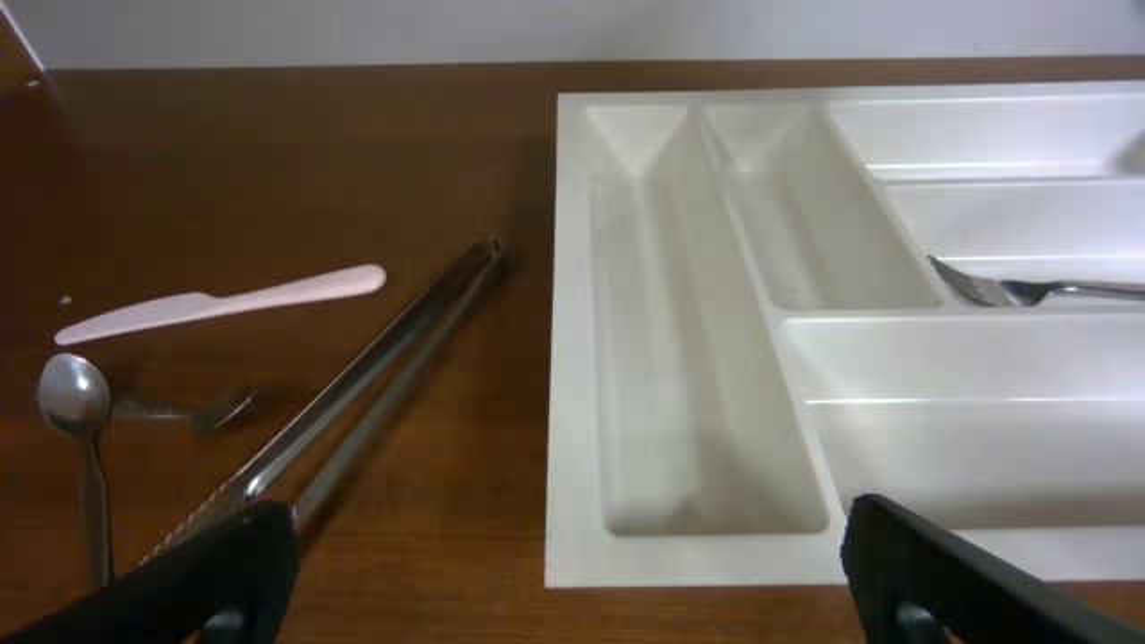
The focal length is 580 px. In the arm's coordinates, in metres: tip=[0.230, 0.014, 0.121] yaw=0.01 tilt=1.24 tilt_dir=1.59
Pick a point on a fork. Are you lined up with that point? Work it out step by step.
Fork: pixel (988, 292)
Going straight down, the gripper lands: below the picture
Offset right in the picture ≈ 0.231 m
Offset up in the picture ≈ 0.200 m
Picture right, in the arm's axes = (cos(yaw), sin(yaw)) = (cos(0.01), sin(0.01)) = (1.000, 0.010)
Picture up, in the arm's axes = (-sin(yaw), cos(yaw)) = (-0.010, 1.000)
Move = offset right * picture right + offset up * picture up = 0.231 * (1.000, 0.010) + 0.200 * (-0.010, 1.000) = (0.229, 0.202) m
Goal = tip + move = (0.230, 0.014) + (0.229, 0.202) = (0.459, 0.216) m
Distance to move = sqrt(0.229^2 + 0.202^2) = 0.305 m
Lined up (within 0.02 m)? 0.305 >= 0.02, so no
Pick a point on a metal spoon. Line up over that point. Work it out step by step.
Metal spoon: pixel (74, 385)
Going straight down, the gripper lands: below the picture
Offset right in the picture ≈ -0.234 m
Offset up in the picture ≈ 0.124 m
Picture right, in the arm's axes = (cos(yaw), sin(yaw)) = (cos(0.01), sin(0.01)) = (1.000, 0.010)
Picture up, in the arm's axes = (-sin(yaw), cos(yaw)) = (-0.010, 1.000)
Move = offset right * picture right + offset up * picture up = -0.234 * (1.000, 0.010) + 0.124 * (-0.010, 1.000) = (-0.235, 0.122) m
Goal = tip + move = (0.230, 0.014) + (-0.235, 0.122) = (-0.005, 0.136) m
Distance to move = sqrt((-0.235)^2 + 0.122^2) = 0.265 m
Lined up already (within 0.02 m)? 0.265 >= 0.02, so no
